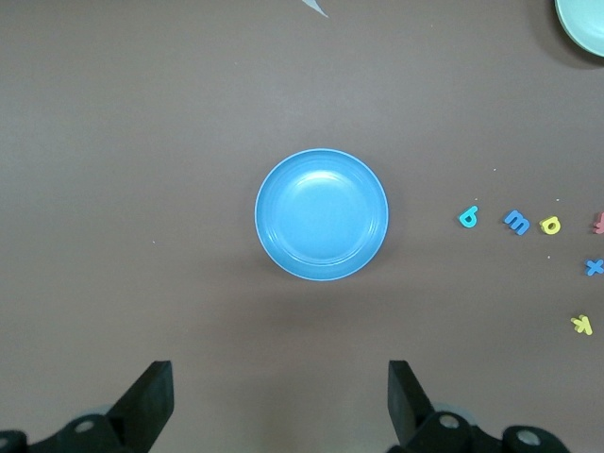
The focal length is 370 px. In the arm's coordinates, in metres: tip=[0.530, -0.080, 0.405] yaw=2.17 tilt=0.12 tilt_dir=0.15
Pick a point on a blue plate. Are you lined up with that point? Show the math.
Blue plate: at (321, 215)
Where the gripper would land: (311, 219)
Error right in the picture ≈ 0.015 m
Error up in the picture ≈ 0.007 m
Picture right, in the arm's axes = (cos(yaw), sin(yaw)) = (cos(2.17), sin(2.17)) = (-0.564, 0.826)
Picture up, in the arm's axes = (-sin(yaw), cos(yaw)) = (-0.826, -0.564)
Move = error right × picture right + error up × picture up = 0.015 × (-0.564, 0.826) + 0.007 × (-0.826, -0.564) = (-0.014, 0.008) m
New position = tip + move = (0.530, -0.080) + (-0.014, 0.008) = (0.516, -0.072) m
Distance to move = √((-0.014)² + 0.008²) = 0.016 m
Lined up (within 0.02 m)? 0.016 < 0.02, so yes
